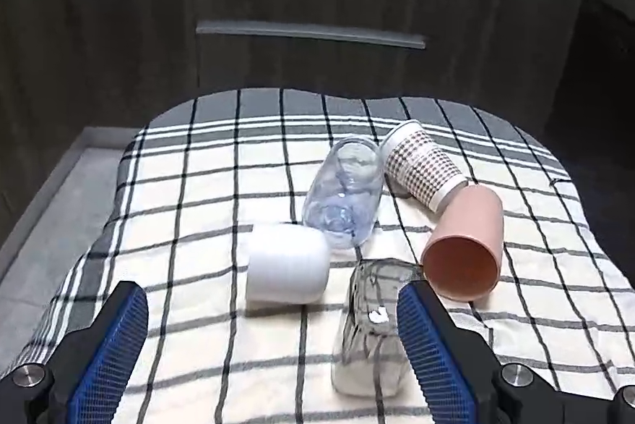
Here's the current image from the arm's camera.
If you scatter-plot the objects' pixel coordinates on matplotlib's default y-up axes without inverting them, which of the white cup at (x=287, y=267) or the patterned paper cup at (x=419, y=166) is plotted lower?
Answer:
The patterned paper cup
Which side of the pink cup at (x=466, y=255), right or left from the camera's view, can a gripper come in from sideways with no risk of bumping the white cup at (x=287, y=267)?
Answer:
Right
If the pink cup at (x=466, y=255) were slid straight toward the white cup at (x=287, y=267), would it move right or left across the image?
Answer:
Left
